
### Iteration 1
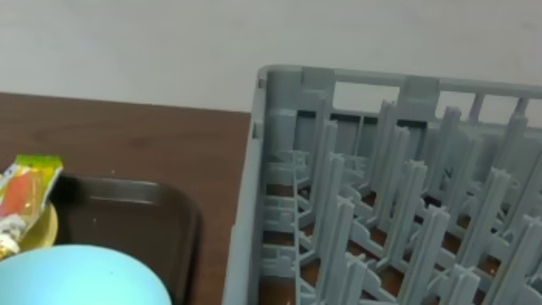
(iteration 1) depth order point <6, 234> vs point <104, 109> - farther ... Point <104, 109>

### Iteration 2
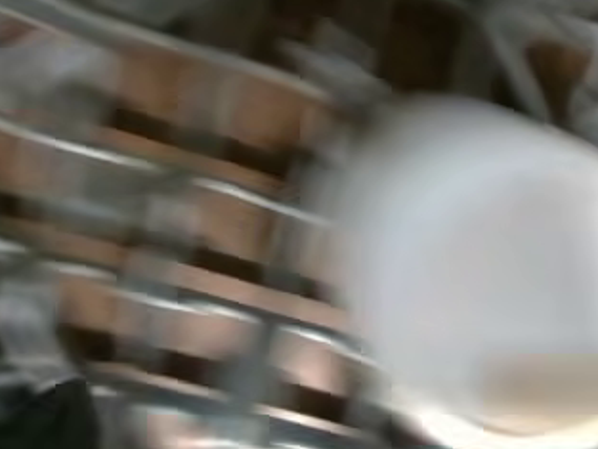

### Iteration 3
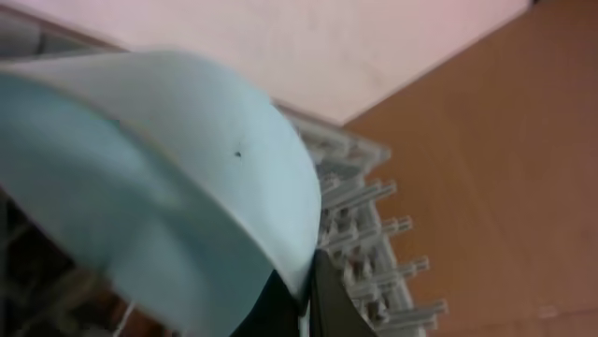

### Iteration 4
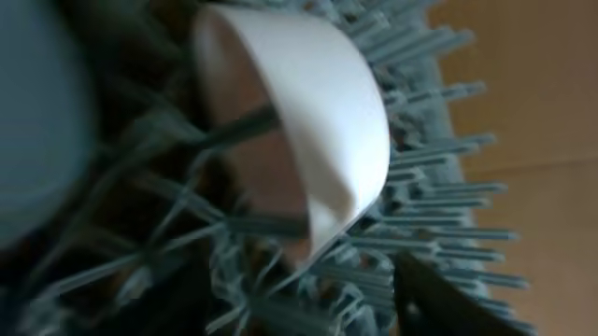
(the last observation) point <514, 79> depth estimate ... 39.4 cm
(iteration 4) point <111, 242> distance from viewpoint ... 15.7 cm
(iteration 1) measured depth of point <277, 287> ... 33.8 cm
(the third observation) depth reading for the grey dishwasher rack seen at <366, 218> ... 47.9 cm
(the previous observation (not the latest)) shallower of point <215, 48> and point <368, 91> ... Point <215, 48>
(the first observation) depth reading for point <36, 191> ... 36.2 cm
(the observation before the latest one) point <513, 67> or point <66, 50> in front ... Point <66, 50>
